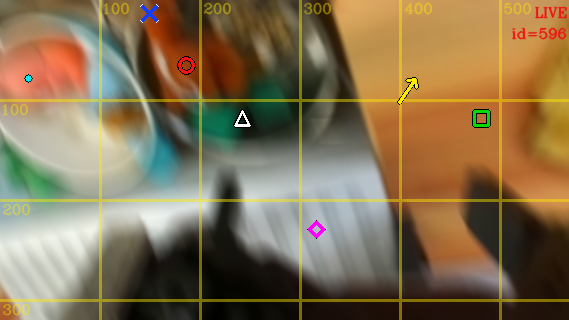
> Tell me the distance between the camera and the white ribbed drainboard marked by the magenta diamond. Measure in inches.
10.3
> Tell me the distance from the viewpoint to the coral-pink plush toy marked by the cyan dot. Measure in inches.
11.7
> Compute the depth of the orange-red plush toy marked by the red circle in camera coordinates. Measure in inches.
9.5
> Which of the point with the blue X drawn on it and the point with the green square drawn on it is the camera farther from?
point with the blue X drawn on it
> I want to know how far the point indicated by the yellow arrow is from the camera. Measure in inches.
8.2
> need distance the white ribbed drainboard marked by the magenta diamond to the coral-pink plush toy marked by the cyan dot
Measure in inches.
9.1
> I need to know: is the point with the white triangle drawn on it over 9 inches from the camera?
Yes
